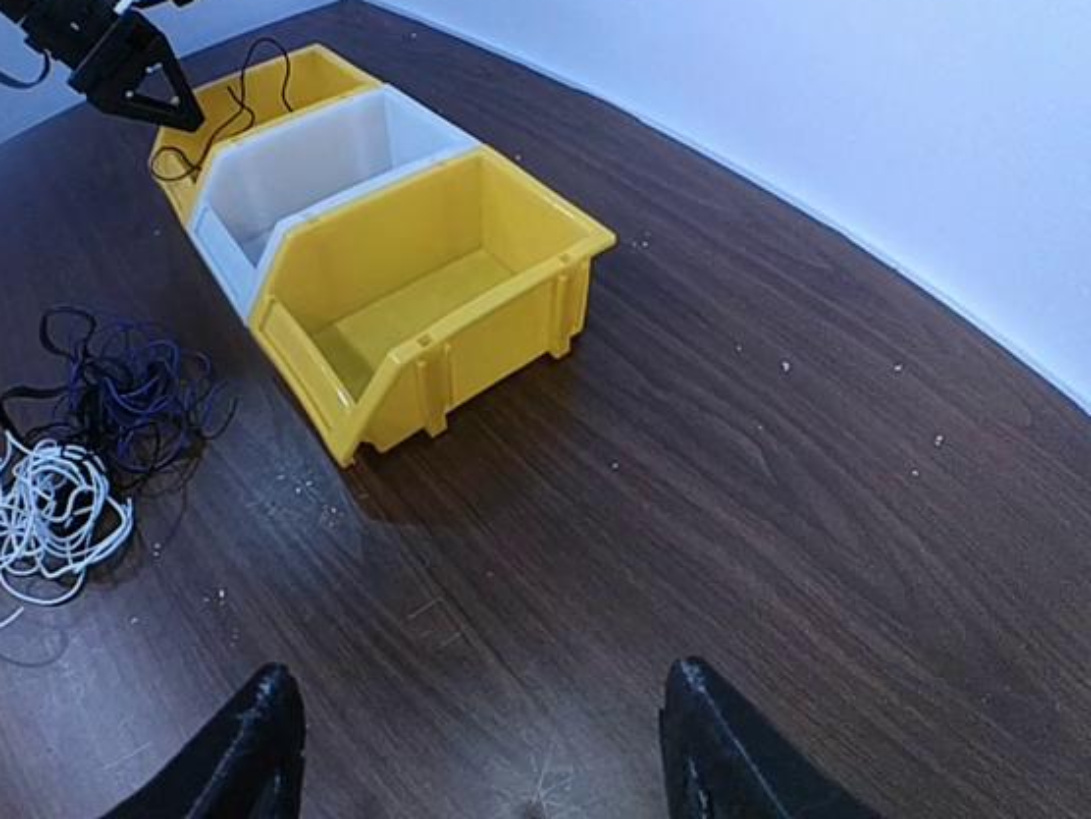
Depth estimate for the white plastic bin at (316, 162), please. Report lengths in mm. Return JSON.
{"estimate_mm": 477}
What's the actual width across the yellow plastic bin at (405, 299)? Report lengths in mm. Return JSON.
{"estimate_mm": 131}
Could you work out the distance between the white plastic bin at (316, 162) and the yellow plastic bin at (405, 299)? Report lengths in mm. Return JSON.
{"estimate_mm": 137}
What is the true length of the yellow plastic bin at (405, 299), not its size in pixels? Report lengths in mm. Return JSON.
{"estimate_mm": 184}
